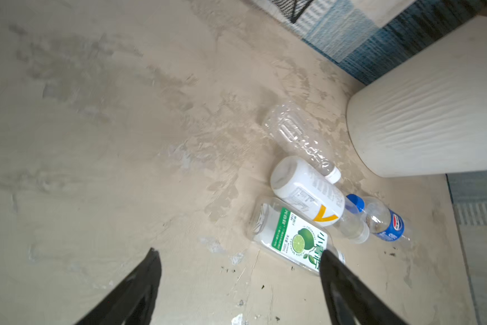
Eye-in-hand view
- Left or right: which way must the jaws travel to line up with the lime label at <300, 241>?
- My answer: right.
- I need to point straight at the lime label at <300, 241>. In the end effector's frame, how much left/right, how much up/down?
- Move the gripper 8.3 centimeters right and 14.0 centimeters down.
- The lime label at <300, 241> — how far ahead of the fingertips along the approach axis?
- Looks like 12.3 centimeters.
